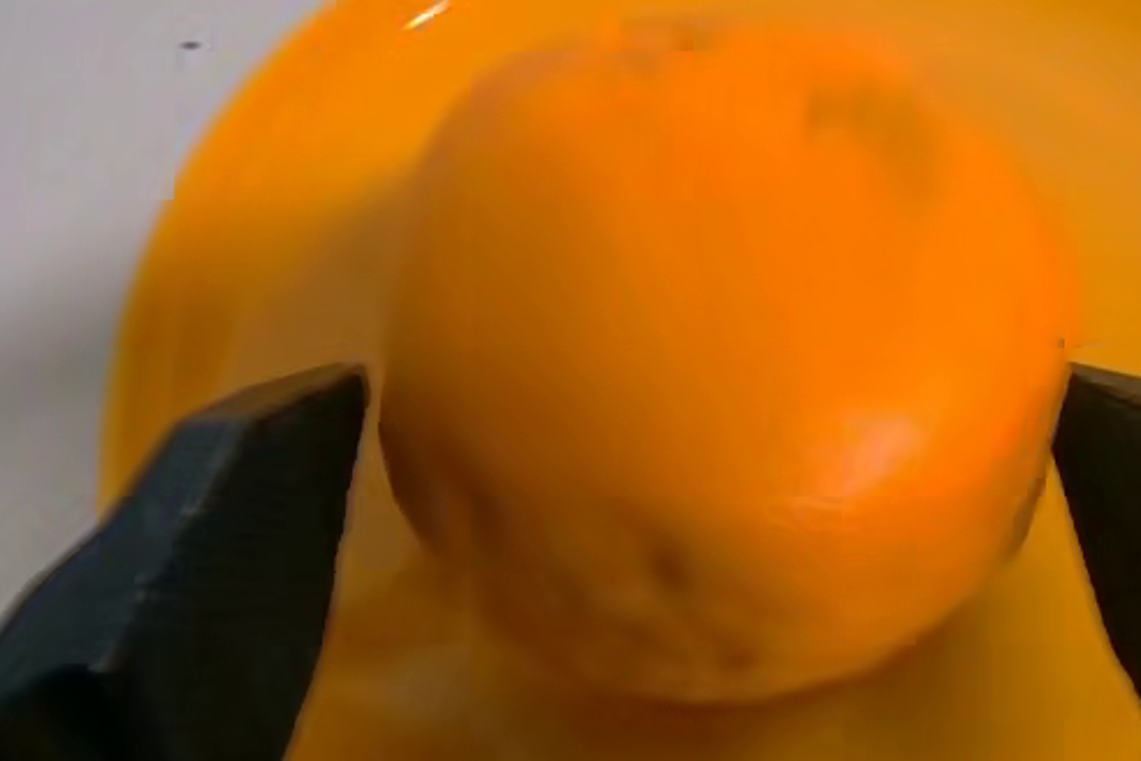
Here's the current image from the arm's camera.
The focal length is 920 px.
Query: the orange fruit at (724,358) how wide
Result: 6.4 cm
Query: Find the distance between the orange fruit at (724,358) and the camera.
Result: 7.2 cm
